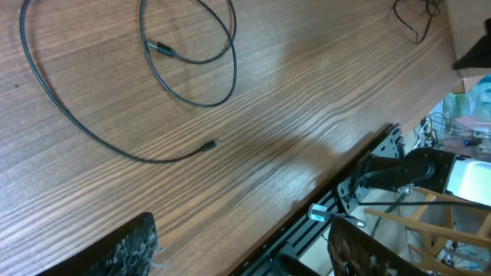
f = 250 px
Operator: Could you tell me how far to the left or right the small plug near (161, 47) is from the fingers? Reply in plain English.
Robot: Relative to the jaws, the side-to-side position of the small plug near (161, 47) is 104 millimeters to the left.
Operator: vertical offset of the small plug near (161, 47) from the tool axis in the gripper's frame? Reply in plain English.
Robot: In the tool frame, the vertical correction needed to align with the small plug near (161, 47) is 39 millimeters up.
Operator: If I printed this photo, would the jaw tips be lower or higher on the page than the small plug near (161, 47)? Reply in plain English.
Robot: The jaw tips are lower in the photo.
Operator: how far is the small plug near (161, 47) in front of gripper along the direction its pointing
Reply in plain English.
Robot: In the pointing direction, the distance still to close between the jaws and the small plug near (161, 47) is 254 millimeters.
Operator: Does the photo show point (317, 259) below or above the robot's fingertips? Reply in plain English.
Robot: Point (317, 259) appears below the robot's fingertips in the photo.
